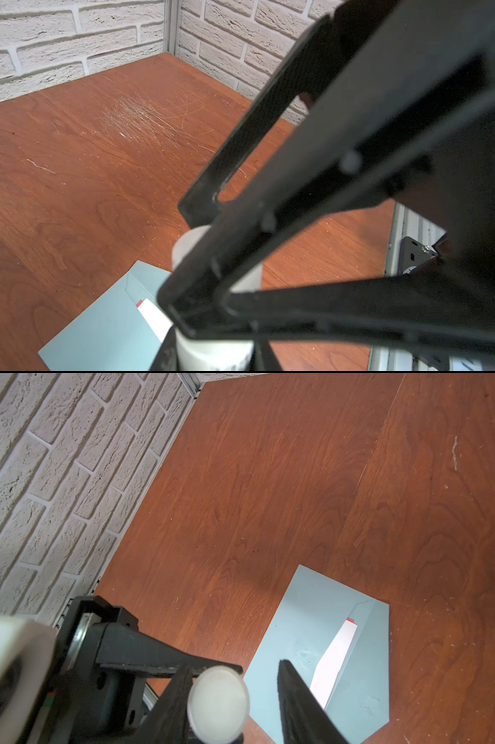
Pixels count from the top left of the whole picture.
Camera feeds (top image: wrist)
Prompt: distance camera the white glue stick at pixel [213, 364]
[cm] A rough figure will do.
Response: It's 6 cm away.

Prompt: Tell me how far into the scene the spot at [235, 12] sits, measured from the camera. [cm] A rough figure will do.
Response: 63 cm.

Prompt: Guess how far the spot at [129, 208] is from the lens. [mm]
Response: The camera is 342 mm from the spot at [129, 208].

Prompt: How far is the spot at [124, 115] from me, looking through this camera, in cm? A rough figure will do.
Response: I'd say 47 cm.

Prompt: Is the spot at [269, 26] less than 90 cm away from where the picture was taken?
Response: yep

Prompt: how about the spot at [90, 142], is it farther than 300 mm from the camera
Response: yep

